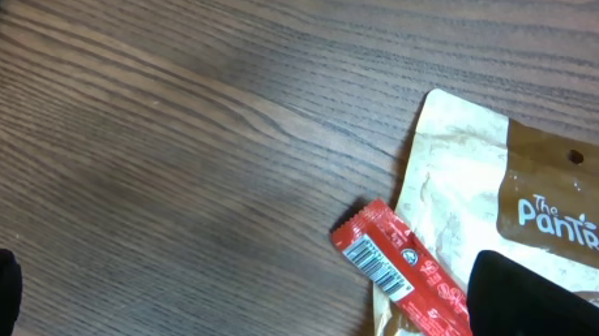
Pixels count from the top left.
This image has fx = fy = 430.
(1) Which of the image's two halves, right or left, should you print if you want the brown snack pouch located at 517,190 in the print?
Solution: Right
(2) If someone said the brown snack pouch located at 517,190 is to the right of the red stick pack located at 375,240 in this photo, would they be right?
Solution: Yes
